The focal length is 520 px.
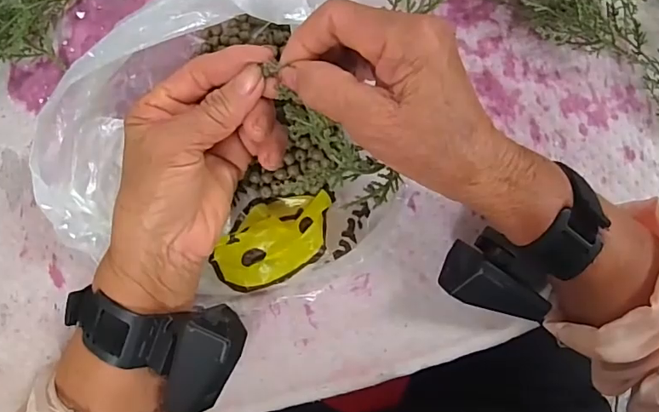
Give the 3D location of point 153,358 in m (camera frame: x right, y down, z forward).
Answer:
(-0.097, 0.084, 0.268)

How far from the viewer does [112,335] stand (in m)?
0.252

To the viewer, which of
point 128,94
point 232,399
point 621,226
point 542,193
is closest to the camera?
point 542,193

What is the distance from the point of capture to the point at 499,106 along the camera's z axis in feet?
1.059

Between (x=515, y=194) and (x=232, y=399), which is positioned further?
(x=232, y=399)

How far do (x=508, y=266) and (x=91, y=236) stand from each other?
23.7 centimetres

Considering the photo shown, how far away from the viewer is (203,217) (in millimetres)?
266

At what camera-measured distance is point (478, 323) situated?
1.045ft

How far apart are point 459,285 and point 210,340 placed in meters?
0.133

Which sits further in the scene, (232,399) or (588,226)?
(232,399)

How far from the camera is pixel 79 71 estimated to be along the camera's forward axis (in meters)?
0.229

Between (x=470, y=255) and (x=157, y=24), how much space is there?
20.2 centimetres

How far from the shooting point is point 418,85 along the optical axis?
0.214 meters

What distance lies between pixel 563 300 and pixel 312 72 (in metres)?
0.205

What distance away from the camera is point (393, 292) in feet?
1.043

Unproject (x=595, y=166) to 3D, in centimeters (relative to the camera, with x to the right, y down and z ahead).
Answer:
(18.0, -2.8, 32.0)

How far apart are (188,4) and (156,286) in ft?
0.476

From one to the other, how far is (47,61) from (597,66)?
38.4 cm

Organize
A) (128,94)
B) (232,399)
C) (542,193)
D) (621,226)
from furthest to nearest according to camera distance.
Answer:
(232,399) > (128,94) > (621,226) > (542,193)

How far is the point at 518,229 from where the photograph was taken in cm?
24.4

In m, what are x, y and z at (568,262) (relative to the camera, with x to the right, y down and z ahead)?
(0.124, 0.028, 0.249)

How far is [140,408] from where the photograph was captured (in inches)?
10.67
